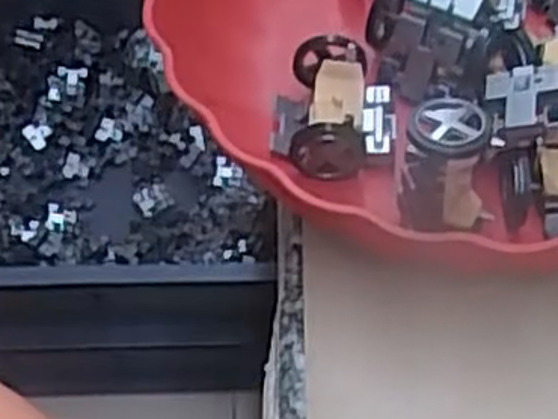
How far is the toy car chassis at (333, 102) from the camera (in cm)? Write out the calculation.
Edge pixels: (332, 35), (332, 181)
True span ≈ 5.4 cm
Apparent span = 181 - 35 = 146 px
Focal length ≈ 1030 px
Depth = focal length * true span / apparent span = 1030 * 5.4 / 146 = 38.1 cm
